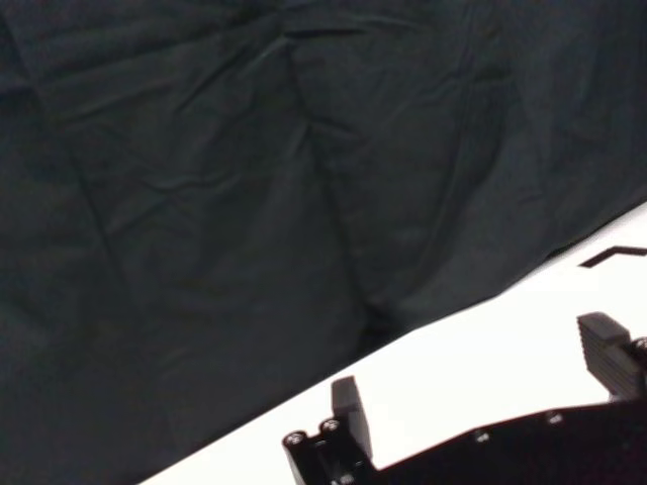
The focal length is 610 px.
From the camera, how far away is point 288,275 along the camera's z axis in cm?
45.2

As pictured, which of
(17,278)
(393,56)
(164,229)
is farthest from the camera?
(393,56)

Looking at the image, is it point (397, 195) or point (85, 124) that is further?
point (397, 195)

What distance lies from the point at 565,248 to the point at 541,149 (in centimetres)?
10.4

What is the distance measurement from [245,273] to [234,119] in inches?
4.18

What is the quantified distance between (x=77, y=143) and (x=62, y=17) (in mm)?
69

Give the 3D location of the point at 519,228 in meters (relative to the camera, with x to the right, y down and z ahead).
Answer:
(0.161, -0.021, 0.522)

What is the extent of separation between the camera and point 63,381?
0.376 m

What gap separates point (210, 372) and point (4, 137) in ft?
0.647

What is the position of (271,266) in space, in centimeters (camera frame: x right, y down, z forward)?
(-4.3, 0.9, 44.2)

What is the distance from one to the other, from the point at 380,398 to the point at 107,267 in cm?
20.1

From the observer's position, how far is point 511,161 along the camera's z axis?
51.1 cm

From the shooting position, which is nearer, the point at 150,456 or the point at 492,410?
the point at 492,410

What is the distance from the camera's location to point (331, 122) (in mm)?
455

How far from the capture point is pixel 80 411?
385mm

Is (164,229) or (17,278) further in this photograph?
(164,229)

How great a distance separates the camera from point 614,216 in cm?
58.9

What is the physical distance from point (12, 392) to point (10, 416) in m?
0.015

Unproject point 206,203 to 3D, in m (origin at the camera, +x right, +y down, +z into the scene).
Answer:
(-0.083, -0.034, 0.405)

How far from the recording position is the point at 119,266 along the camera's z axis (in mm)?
379

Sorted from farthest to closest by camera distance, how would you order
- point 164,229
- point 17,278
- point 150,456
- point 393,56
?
point 393,56
point 150,456
point 164,229
point 17,278

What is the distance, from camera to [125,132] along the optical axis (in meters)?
0.369

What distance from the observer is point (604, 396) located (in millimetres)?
344
